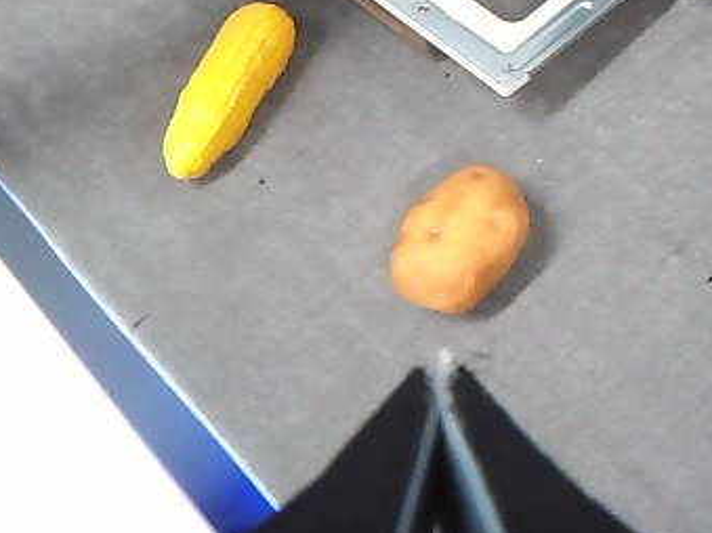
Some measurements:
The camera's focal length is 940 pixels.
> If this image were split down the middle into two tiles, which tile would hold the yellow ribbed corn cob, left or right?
Left
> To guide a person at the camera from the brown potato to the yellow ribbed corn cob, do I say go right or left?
Left
